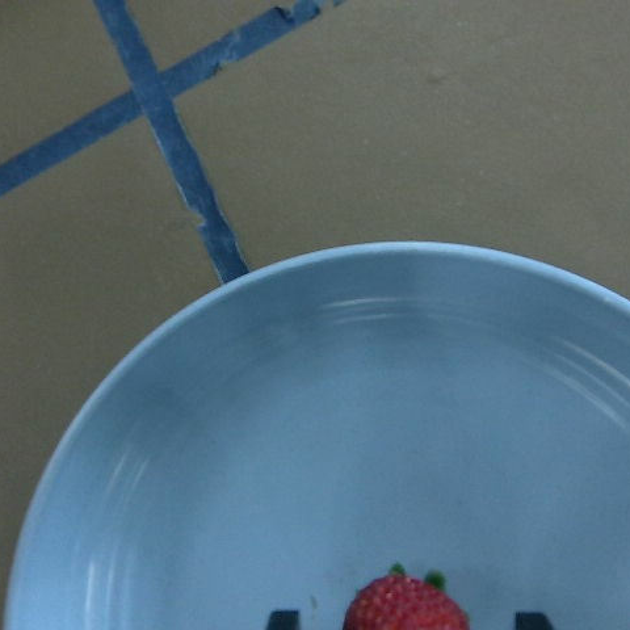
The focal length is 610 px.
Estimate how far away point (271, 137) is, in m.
0.183
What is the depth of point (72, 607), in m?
0.161
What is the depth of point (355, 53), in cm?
18.2
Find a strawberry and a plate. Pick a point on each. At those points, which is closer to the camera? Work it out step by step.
Strawberry: at (404, 607), depth ≈ 14.3 cm
Plate: at (394, 420), depth ≈ 16.4 cm
Comparison: 14.3 < 16.4
Closer: strawberry
